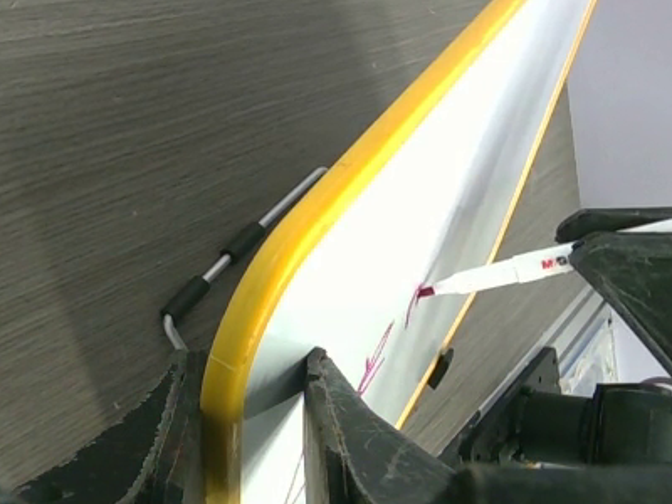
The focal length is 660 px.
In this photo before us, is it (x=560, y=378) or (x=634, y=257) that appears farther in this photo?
(x=560, y=378)

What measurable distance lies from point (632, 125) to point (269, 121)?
1.721 feet

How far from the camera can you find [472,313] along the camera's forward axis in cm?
54.9

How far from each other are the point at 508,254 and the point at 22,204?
18.04 inches

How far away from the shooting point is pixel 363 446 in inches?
3.60

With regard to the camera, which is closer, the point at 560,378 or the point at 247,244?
the point at 247,244

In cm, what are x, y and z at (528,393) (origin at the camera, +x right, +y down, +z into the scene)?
(17.1, 12.8, 60.4)

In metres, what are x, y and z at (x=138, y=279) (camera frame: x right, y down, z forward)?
(-0.088, 0.012, 0.286)

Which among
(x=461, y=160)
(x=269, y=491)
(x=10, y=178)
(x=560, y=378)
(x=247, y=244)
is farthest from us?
(x=560, y=378)

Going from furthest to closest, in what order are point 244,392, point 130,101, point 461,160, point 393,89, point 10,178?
point 393,89 → point 130,101 → point 10,178 → point 461,160 → point 244,392

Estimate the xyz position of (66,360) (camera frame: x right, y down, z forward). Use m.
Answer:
(-0.109, 0.044, 0.256)

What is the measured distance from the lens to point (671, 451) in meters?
0.502

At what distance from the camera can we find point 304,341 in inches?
5.16

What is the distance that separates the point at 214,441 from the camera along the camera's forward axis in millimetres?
114

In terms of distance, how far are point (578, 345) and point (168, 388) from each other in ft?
2.299

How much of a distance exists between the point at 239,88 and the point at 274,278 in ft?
0.830

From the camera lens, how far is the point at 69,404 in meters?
0.257

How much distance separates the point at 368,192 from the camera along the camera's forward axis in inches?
5.03

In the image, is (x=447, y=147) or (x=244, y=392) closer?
(x=244, y=392)

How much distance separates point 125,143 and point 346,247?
18.5 cm

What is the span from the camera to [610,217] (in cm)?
23.8

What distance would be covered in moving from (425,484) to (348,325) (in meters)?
0.083

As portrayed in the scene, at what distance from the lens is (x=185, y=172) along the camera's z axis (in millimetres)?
310
